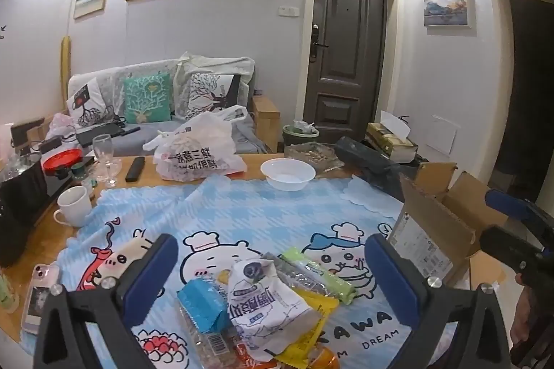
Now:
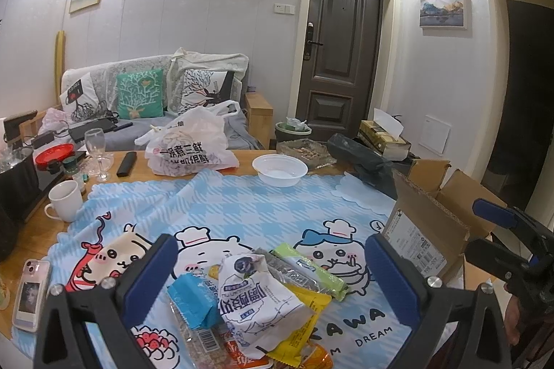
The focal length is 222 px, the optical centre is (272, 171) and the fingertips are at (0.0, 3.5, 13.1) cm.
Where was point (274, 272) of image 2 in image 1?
[282, 277]
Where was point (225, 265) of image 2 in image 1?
[235, 270]
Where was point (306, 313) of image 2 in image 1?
[314, 317]
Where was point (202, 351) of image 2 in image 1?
[211, 355]
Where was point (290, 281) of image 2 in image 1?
[299, 286]
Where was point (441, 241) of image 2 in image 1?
[447, 245]
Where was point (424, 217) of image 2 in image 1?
[430, 221]
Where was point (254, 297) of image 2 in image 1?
[262, 301]
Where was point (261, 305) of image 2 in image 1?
[270, 309]
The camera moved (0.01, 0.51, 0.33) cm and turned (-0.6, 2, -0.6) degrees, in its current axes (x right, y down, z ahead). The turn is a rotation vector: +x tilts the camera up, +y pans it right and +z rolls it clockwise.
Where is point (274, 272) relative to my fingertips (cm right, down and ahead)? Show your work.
Match in image 1: (282, 277)
Lens distortion: small
With the camera's turn undone = (282, 277) rotated by (0.6, -2, 0.6) degrees = (273, 274)
Parallax in y = 274 − 272 = 2 px, too small to triangulate
Depth by eye ≈ 30.1 cm
Right of the camera ≈ 0.3 cm
Down from the camera ≈ 14.9 cm
From the fingertips = (right, down, depth) − fingertips = (0.3, 14.9, 30.1) − (0.0, 3.5, 13.1) = (0.3, 11.4, 17.0) cm
If I closed now, would that point be between the fingertips? no
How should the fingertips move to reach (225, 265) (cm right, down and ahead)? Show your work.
Match in image 1: (235, 270)
Lens distortion: small
With the camera's turn undone = (235, 270) rotated by (0.6, -2, 0.6) degrees = (226, 267)
Parallax in y = 267 − 265 = 2 px, too small to triangulate
Depth by eye ≈ 22.1 cm
Right of the camera ≈ -5.1 cm
Down from the camera ≈ 10.3 cm
From the fingertips = (right, down, depth) − fingertips = (-5.1, 10.3, 22.1) − (0.0, 3.5, 13.1) = (-5.1, 6.8, 9.0) cm
If I closed now, would that point be between the fingertips? no
